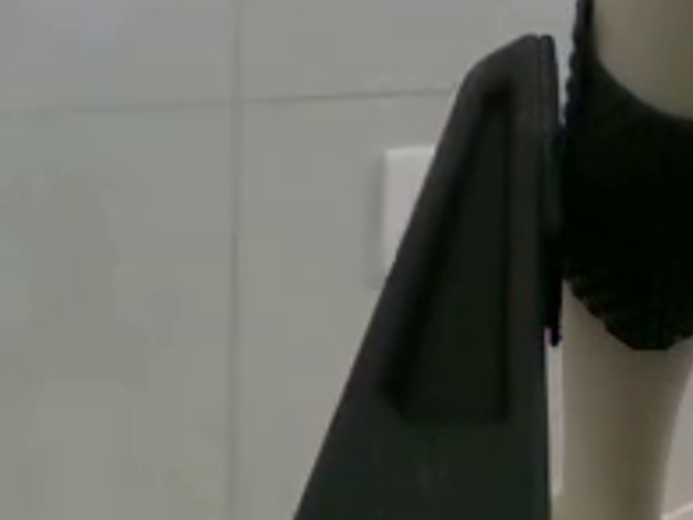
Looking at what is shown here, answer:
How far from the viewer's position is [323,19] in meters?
0.581

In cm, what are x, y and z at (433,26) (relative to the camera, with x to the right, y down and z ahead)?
(4.7, -12.6, 61.6)

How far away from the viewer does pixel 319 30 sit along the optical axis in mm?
581

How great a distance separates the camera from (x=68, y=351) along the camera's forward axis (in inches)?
22.13

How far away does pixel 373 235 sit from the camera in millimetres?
639

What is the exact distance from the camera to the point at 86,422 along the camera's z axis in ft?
1.893

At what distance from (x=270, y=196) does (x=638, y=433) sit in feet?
1.591

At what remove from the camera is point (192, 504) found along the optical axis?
625mm

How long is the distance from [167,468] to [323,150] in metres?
0.175

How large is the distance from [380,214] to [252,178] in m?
0.082

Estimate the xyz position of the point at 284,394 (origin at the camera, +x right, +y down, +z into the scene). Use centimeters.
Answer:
(-3.0, 6.9, 63.3)

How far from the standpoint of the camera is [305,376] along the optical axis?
0.638 m

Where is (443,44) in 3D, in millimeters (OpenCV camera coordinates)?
(53, -118, 622)

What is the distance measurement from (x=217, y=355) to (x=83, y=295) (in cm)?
7.9

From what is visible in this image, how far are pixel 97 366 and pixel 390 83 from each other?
0.656ft

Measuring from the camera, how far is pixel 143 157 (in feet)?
1.815

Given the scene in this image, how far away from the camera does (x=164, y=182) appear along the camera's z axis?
562mm
